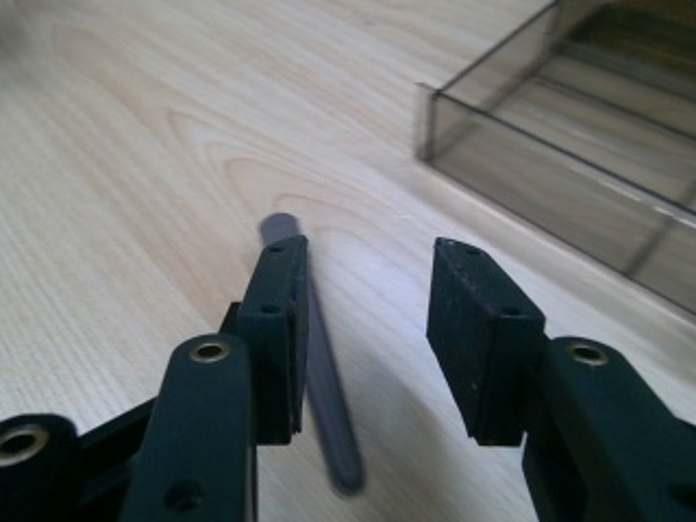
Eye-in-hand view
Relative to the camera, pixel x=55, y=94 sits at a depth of 9 inches.
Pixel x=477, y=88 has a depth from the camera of 7 inches.
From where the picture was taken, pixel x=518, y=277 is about 6 inches away.
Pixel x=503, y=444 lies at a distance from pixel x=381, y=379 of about 2 inches.
